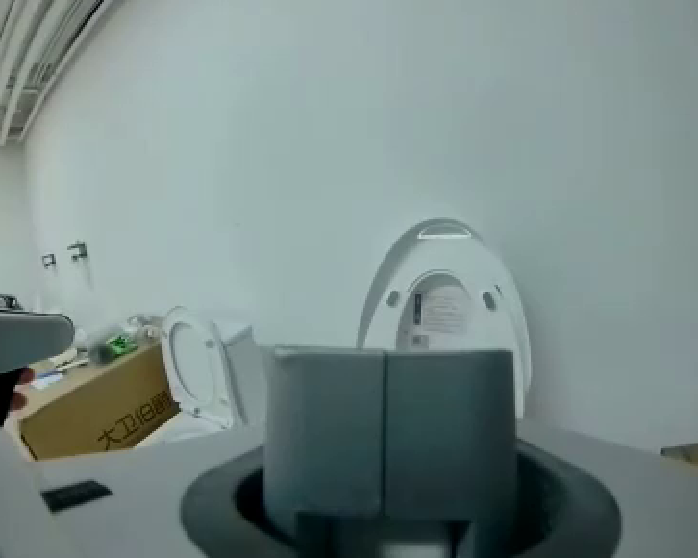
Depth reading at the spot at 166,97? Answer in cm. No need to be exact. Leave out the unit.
107
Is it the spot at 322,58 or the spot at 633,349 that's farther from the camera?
spot at 322,58
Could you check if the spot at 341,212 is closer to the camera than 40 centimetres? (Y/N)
N
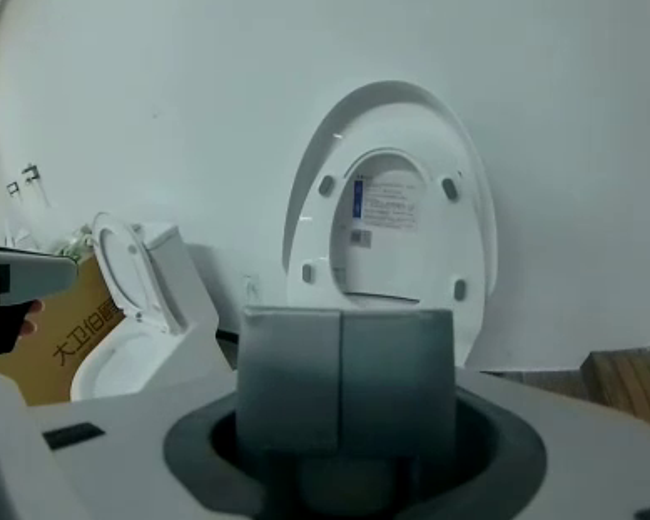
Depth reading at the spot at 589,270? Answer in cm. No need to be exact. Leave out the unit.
48
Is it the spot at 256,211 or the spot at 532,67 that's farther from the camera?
spot at 256,211
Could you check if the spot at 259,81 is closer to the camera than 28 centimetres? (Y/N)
N
